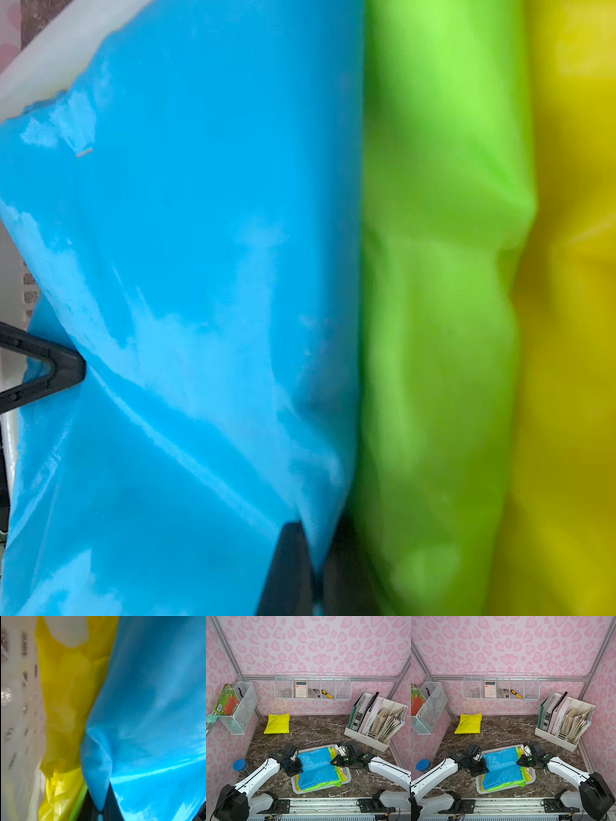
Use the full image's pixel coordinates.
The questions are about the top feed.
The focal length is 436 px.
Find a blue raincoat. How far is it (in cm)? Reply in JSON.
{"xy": [195, 313], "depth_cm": 10.6}
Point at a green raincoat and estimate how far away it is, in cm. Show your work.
Pixel: (439, 246)
Edge pixels: (362, 295), (511, 299)
Apparent size = sqrt((511 - 362)^2 + (299 - 295)^2) = 149 px
Real size: about 2.5 cm
Depth = focal length * real size / apparent size = 436 * 2.5 / 149 = 7.3 cm
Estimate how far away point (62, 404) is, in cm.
22.1
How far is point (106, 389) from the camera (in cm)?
19.6
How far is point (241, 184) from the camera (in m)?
0.085
